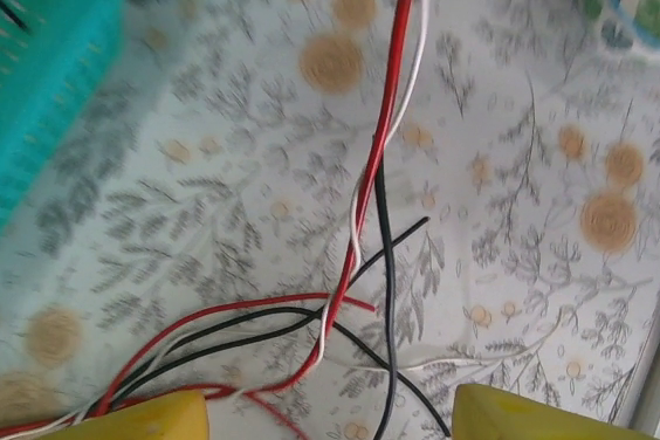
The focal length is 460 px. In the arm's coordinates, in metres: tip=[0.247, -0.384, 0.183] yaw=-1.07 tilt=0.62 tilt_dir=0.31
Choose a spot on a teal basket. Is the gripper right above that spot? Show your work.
Teal basket: at (9, 12)
Where the gripper would land: (290, 351)
Error right in the image ≈ -0.156 m
Error up in the image ≈ 0.187 m
Image right, in the arm's axes = (cos(yaw), sin(yaw)) = (cos(-1.07), sin(-1.07)) = (0.480, -0.877)
Image up, in the arm's axes = (-sin(yaw), cos(yaw)) = (0.877, 0.480)
Move = error right * image right + error up * image up = -0.156 * (0.480, -0.877) + 0.187 * (0.877, 0.480) = (0.089, 0.227) m
Target = tip + move = (0.247, -0.384) + (0.089, 0.227) = (0.336, -0.157) m
Length of the move = sqrt(0.089^2 + 0.227^2) = 0.244 m
Lined up (within 0.02 m)? 0.244 >= 0.02, so no
